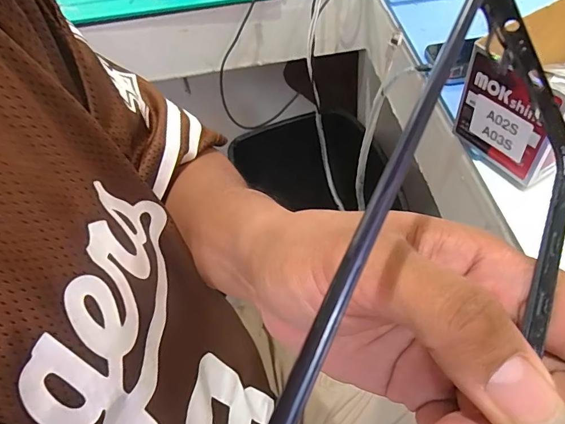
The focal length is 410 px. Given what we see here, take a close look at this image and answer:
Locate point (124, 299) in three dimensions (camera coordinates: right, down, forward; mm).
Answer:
(-74, 43, 202)

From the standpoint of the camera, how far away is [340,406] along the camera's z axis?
461mm

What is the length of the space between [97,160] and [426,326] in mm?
187

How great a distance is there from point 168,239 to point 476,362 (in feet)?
0.668

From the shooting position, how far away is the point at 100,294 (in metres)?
0.191

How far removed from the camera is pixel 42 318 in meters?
0.168

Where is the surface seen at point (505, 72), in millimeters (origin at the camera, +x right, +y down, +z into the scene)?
(181, -111, 318)

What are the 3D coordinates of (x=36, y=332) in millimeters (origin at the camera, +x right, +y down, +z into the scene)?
(-94, 47, 165)

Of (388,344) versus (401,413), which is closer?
(388,344)

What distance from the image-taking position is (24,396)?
0.163m

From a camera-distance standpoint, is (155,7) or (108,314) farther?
(155,7)

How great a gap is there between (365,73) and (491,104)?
0.458m

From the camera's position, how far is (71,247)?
18.5cm

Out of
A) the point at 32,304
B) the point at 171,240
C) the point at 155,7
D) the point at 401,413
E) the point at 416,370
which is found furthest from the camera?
the point at 155,7

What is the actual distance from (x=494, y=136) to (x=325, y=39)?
45.4 centimetres

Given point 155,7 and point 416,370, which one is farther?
point 155,7

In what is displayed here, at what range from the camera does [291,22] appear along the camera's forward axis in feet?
2.323

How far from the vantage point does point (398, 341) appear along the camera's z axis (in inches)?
5.99

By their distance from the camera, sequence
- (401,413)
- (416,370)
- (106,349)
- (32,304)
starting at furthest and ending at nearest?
(401,413), (106,349), (32,304), (416,370)

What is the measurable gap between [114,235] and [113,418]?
87mm

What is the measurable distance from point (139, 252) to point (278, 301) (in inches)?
4.31

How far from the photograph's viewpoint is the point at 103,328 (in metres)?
0.190

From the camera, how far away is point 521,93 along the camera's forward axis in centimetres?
30.9
